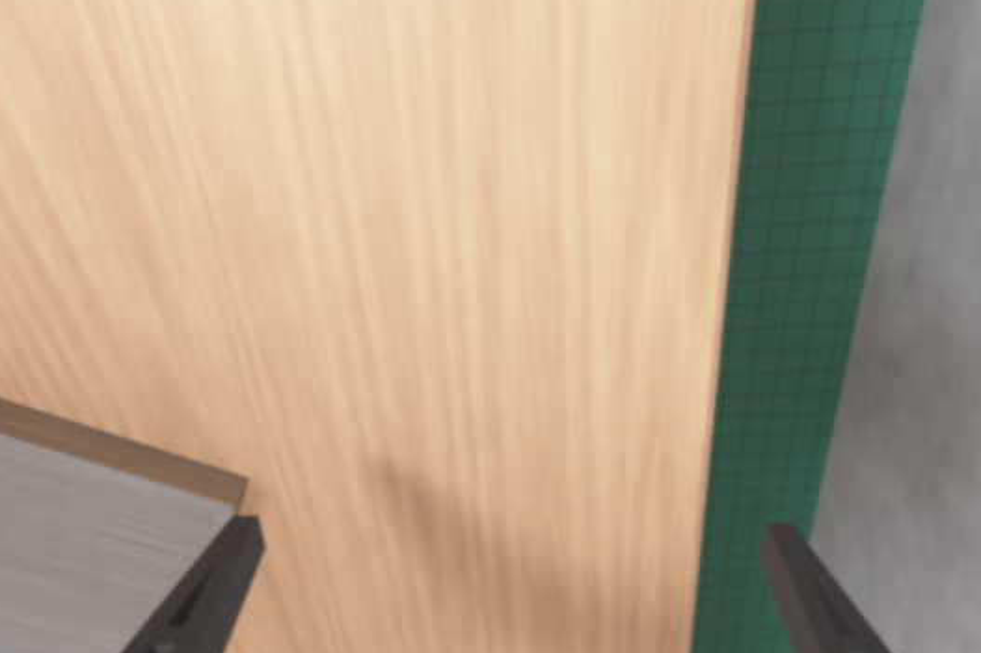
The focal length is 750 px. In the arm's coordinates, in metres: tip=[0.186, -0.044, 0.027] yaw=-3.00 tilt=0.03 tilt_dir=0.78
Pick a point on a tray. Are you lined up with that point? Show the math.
Tray: pixel (49, 546)
Spot straight below the gripper: (518, 419)
Gap right in the image ≈ -0.118 m
Gap up in the image ≈ -0.041 m
Image right, in the arm's axes = (cos(yaw), sin(yaw)) = (cos(-3.00), sin(-3.00)) = (-0.990, -0.141)
Image up, in the arm's axes = (-sin(yaw), cos(yaw)) = (0.141, -0.990)
Move = gap right × image right + gap up × image up = -0.118 × (-0.990, -0.141) + (-0.041) × (0.141, -0.990) = (0.111, 0.057) m
Target = tip + move = (0.186, -0.044) + (0.111, 0.057) = (0.297, 0.013) m
Distance to move = √(0.111² + 0.057²) = 0.125 m
Lined up (within 0.02 m)? 0.125 ≥ 0.02, so no
